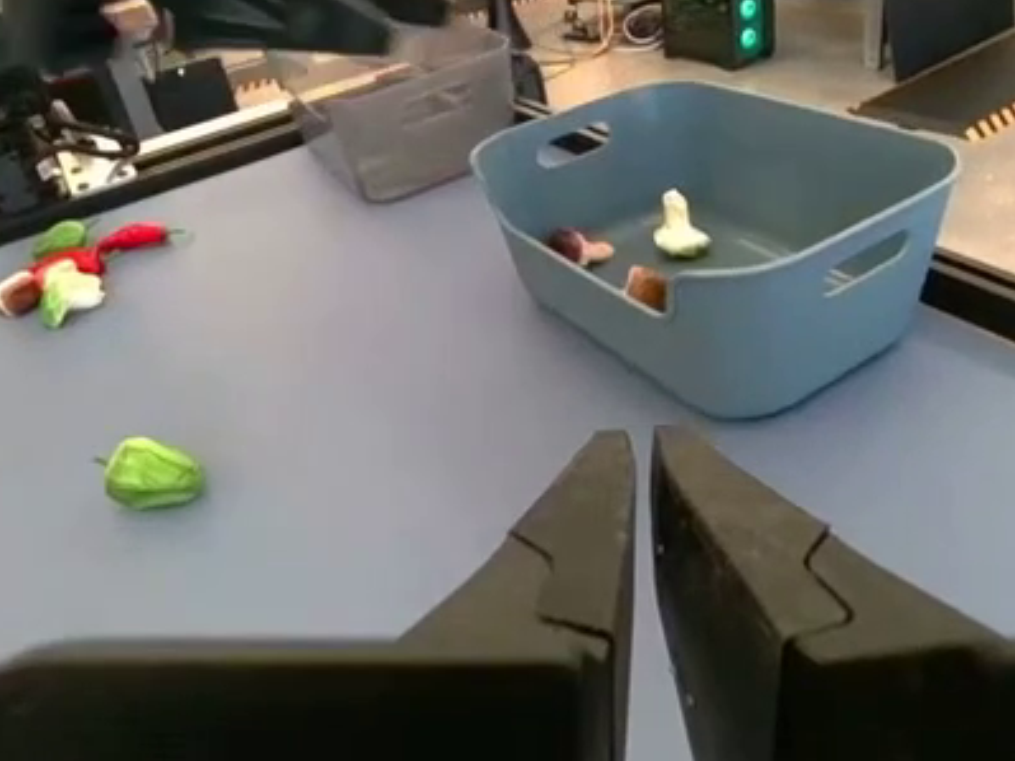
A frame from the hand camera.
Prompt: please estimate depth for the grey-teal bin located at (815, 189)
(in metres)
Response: Roughly 0.413 m from the viewpoint.

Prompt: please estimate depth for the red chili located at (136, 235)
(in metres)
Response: Roughly 0.585 m from the viewpoint.

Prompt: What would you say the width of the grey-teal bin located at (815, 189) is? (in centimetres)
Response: It measures about 21.2 cm.

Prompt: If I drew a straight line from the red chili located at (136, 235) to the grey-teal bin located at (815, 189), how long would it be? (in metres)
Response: Close to 0.462 m.

